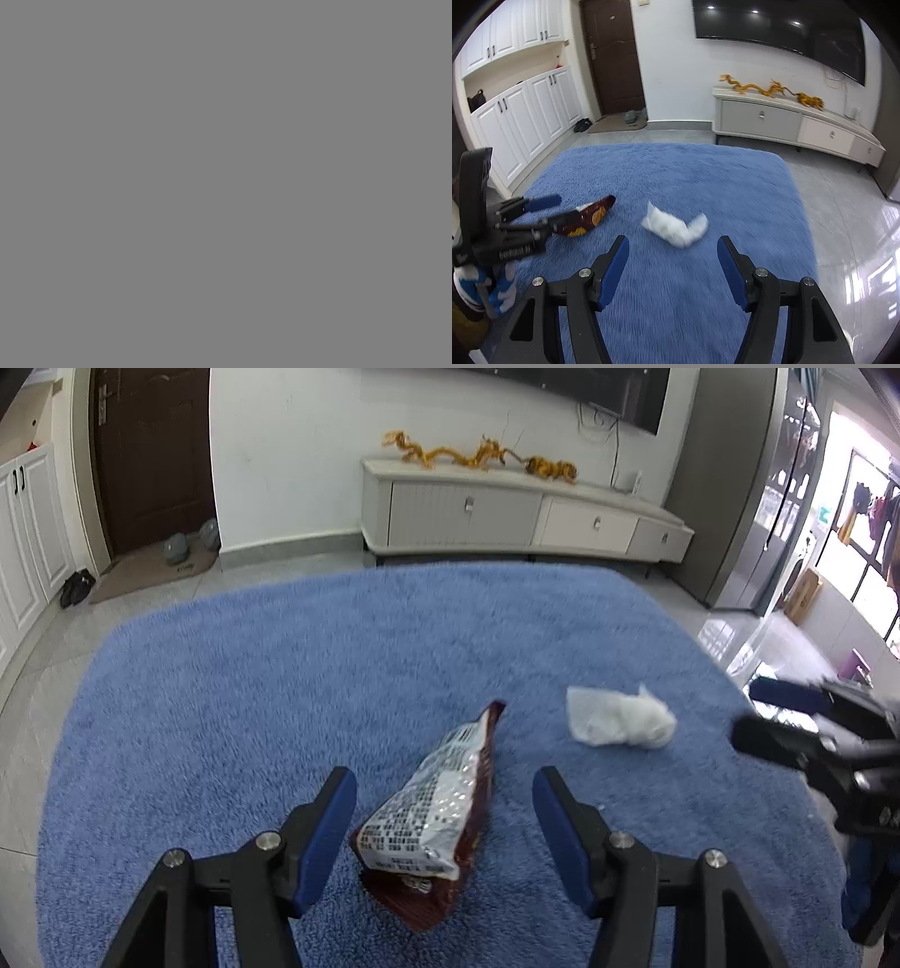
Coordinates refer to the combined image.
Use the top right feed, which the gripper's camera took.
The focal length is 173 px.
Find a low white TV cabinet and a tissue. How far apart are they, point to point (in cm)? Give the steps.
Low white TV cabinet: pixel (796, 125), depth ≈ 89.7 cm
Tissue: pixel (676, 225), depth ≈ 18.5 cm
Offset across the image ≈ 99.1 cm
Depth offset = 89.7 - 18.5 = 71.2 cm
Straight-line distance = √(offset across the image² + depth offset²) = √(99.1² + 71.2²) = 122.0 cm
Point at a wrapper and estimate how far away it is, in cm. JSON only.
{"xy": [586, 218], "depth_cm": 20.4}
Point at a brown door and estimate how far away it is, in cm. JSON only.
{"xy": [614, 56], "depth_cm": 147.3}
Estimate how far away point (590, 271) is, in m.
0.074
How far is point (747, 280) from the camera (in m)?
0.069
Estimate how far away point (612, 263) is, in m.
0.084
